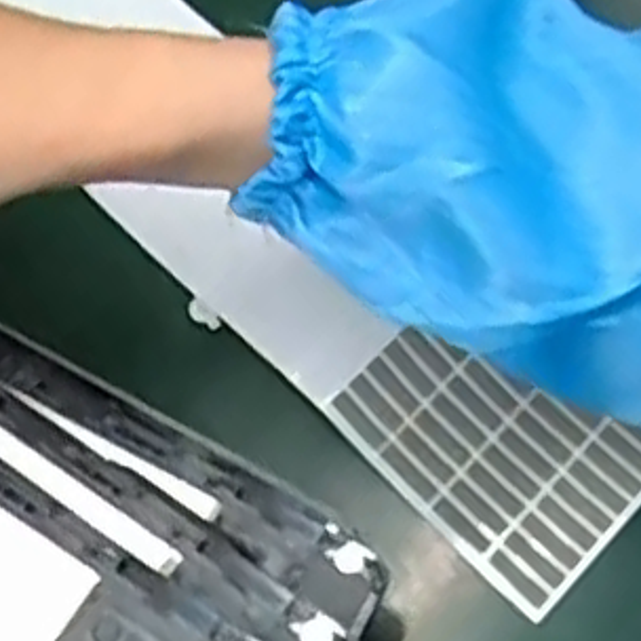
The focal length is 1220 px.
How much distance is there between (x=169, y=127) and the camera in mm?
273

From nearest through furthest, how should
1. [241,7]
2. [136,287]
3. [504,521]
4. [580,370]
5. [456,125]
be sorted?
[456,125], [580,370], [504,521], [136,287], [241,7]

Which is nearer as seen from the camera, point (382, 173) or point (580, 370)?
point (382, 173)

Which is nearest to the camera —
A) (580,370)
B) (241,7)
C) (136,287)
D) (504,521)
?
(580,370)

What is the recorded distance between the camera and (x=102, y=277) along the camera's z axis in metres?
0.396

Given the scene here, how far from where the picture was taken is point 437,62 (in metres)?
0.266

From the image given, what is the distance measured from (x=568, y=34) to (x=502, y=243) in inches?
2.43

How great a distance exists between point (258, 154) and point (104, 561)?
0.091m

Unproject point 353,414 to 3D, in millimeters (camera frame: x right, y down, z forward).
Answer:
(10, 27, 362)

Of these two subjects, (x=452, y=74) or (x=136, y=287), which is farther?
(x=136, y=287)

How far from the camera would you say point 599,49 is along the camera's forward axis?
0.286m

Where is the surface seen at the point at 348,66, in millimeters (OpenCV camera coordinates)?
(6, -56, 268)

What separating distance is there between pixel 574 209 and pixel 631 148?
0.020 metres

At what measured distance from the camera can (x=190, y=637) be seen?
0.257 meters

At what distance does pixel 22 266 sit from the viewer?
15.68 inches

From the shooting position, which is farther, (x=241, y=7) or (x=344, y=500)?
(x=241, y=7)

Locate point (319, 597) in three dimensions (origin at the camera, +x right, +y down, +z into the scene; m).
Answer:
(0.000, 0.065, 0.301)

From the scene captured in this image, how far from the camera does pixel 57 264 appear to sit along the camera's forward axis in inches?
15.63

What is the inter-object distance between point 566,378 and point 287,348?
9.8 cm

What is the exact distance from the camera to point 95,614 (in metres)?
0.258

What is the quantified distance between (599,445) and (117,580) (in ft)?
0.519

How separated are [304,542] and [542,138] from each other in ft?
0.372

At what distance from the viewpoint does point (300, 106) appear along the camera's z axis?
27.2 centimetres
